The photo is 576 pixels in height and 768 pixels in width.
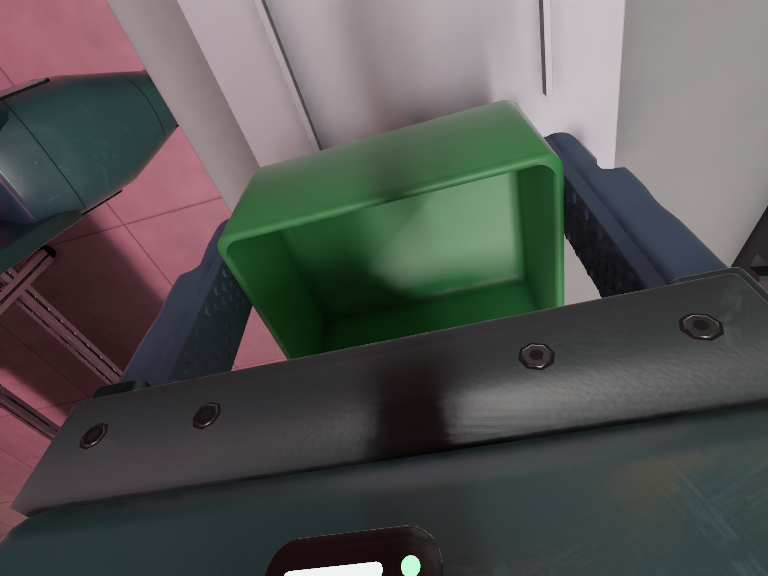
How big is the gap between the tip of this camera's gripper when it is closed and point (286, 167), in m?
0.038

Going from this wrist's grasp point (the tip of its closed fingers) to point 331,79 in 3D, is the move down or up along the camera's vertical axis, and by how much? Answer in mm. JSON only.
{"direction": "up", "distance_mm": 61}

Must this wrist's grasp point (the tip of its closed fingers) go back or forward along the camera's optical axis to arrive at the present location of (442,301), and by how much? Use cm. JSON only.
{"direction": "forward", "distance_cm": 4.5}

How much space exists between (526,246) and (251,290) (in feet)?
0.351

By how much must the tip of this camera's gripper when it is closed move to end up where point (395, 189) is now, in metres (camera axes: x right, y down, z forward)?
(0.001, 0.003, -0.033)

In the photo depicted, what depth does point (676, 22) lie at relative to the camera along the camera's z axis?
0.185m

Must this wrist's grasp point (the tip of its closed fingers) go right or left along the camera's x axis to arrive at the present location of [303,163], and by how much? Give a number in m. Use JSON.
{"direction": "left", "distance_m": 0.030}

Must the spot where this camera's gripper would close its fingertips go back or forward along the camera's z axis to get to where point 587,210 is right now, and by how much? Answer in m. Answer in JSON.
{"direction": "back", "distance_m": 0.047}

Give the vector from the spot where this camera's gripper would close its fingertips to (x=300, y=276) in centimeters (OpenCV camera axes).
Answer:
(-3.8, 2.4, 3.5)

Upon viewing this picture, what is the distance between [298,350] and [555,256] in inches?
3.83

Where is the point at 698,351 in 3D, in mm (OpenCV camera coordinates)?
(39, 8, 53)

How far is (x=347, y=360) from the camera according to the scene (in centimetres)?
6.8

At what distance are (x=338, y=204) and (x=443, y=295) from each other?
0.298 feet

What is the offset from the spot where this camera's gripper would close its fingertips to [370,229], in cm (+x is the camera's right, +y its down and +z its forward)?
(-0.7, 0.6, 2.5)

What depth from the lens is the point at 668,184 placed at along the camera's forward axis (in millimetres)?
235

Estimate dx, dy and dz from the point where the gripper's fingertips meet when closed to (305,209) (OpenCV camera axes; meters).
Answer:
(-0.024, 0.007, -0.027)

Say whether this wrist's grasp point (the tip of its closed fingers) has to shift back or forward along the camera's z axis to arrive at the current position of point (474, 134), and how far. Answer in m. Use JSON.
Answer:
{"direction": "back", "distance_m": 0.020}

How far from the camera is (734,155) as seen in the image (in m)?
0.224

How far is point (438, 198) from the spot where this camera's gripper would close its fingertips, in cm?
2.6

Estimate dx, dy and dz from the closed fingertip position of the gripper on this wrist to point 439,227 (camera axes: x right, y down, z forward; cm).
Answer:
(2.0, 0.5, 2.5)
